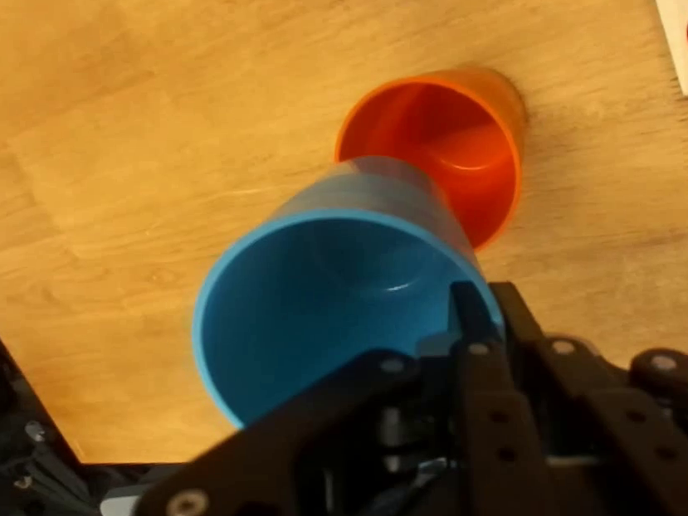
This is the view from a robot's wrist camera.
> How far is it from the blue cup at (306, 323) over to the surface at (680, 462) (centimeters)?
13.8 centimetres.
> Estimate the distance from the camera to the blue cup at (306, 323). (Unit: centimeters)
20.8 centimetres.
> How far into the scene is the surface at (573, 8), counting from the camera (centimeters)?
26.3 centimetres.
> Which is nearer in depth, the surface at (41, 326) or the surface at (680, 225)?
The surface at (680, 225).
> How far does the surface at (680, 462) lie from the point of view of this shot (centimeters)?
8.3 centimetres.
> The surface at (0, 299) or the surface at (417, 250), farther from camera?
The surface at (0, 299).
